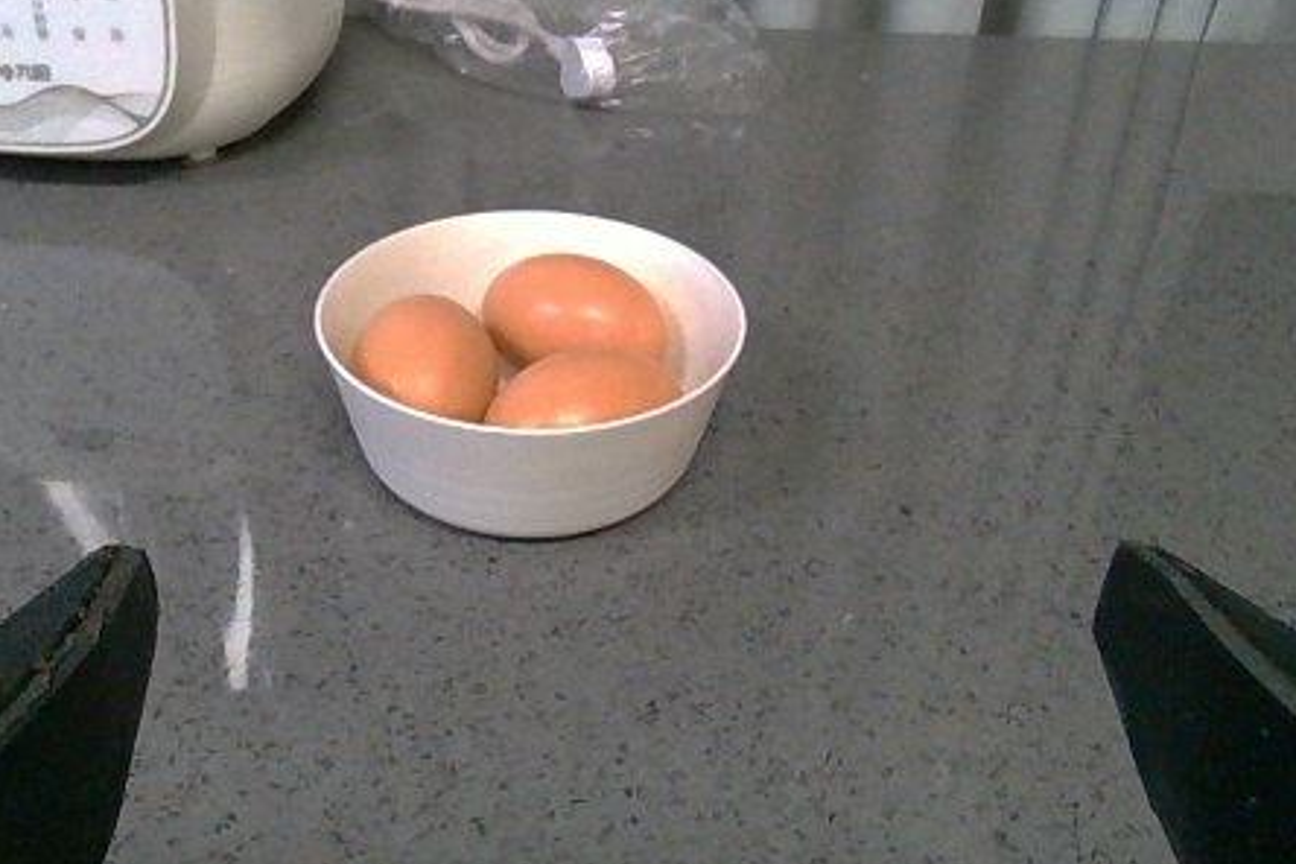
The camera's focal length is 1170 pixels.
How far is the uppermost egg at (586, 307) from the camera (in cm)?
35.5
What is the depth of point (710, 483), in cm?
33.5
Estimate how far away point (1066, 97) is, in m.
0.616
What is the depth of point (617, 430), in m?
0.281
